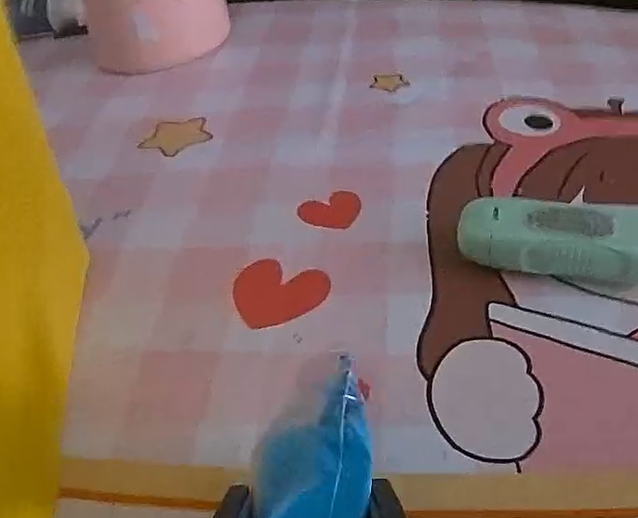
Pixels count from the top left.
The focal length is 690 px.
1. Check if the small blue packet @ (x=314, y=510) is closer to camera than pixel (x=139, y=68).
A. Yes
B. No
A.
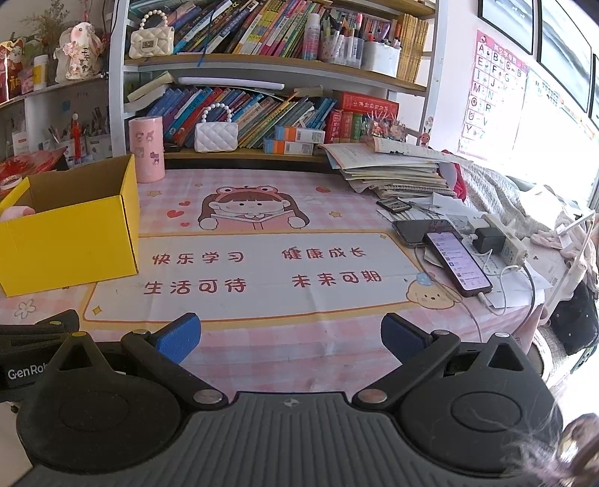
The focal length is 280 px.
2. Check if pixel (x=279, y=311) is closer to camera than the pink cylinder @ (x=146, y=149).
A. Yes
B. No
A.
